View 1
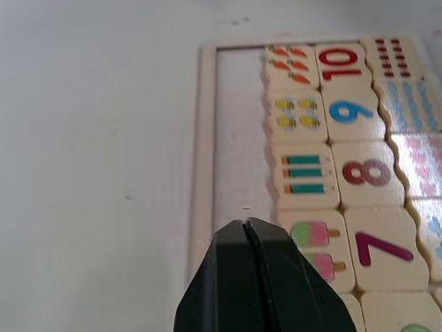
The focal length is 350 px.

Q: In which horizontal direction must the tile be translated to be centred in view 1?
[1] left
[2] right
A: 1
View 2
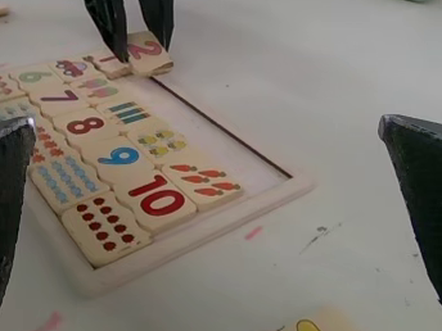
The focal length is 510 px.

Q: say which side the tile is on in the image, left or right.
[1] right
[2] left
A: 2
